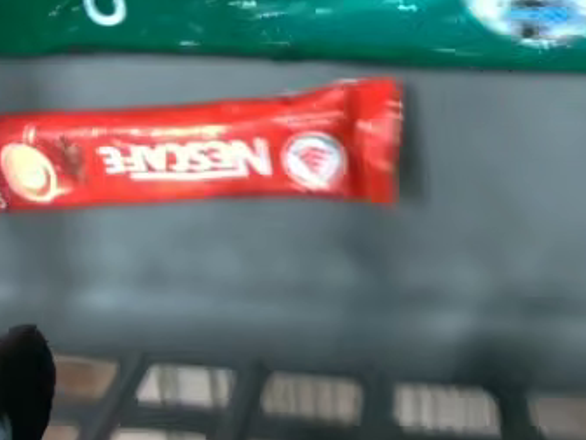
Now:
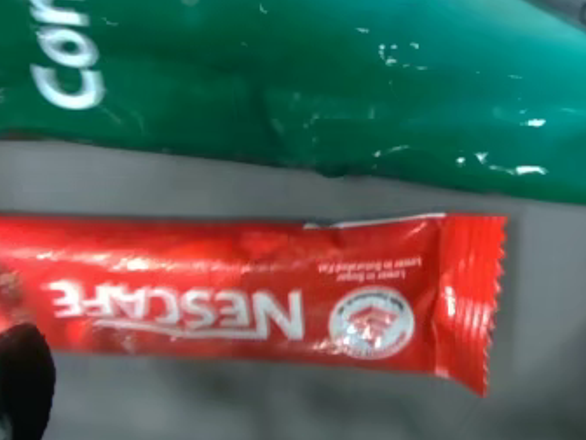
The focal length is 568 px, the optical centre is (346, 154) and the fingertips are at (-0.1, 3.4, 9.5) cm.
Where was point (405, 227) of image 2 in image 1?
[329, 90]
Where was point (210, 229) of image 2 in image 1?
[202, 103]
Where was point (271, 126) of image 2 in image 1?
[235, 25]
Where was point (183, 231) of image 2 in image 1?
[184, 105]
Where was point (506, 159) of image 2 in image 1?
[387, 34]
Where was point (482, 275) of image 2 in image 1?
[382, 118]
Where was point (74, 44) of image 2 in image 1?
out of view
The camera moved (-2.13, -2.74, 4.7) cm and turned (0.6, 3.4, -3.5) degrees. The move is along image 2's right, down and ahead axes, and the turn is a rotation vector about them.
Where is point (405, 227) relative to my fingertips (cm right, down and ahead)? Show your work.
Match in image 1: (329, 90)
Lens distortion: small
With the camera's turn undone = (329, 90) rotated by (-0.6, -3.4, 3.5) degrees = (299, 94)
Disparity in y = 94 - 227 = -133 px
Pixels from centre = 94 - 154 = -60 px
Depth = (focal length × move down - pixels from centre × move ahead) / disparity = (568 × (-2.74) - (-60) × 4.7) / (-133) = (-1556.32 - (-282)) / (-133) = -1274.32 / (-133) = 9.6 cm
Right of the camera = (x - centre x) × depth / focal length = (405 - 346) × 9.6 / 568 = 1.0 cm
Down from the camera = (y - centre y) × depth / focal length = (227 - 154) × 9.6 / 568 = 1.2 cm
From the fingertips = (right, down, depth) - fingertips = (1.0, 1.2, 9.6) - (-0.1, 3.4, 9.5) = (1.1, -2.2, 0.1) cm
Between the fingers? no
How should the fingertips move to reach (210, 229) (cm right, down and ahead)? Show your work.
Match in image 1: (202, 103)
Lens distortion: small
With the camera's turn undone = (202, 103) rotated by (-0.6, -3.4, 3.5) degrees = (169, 98)
Disparity in y = 98 - 229 = -131 px
Pixels from centre = 98 - 154 = -56 px
Depth = (focal length × move down - pixels from centre × move ahead) / disparity = (568 × (-2.74) - (-56) × 4.7) / (-131) = (-1556.32 - (-263.2)) / (-131) = -1293.12 / (-131) = 9.9 cm
Right of the camera = (x - centre x) × depth / focal length = (210 - 346) × 9.9 / 568 = -2.4 cm
Down from the camera = (y - centre y) × depth / focal length = (229 - 154) × 9.9 / 568 = 1.3 cm
From the fingertips = (right, down, depth) - fingertips = (-2.4, 1.3, 9.9) - (-0.1, 3.4, 9.5) = (-2.3, -2.1, 0.4) cm
Between the fingers? maybe
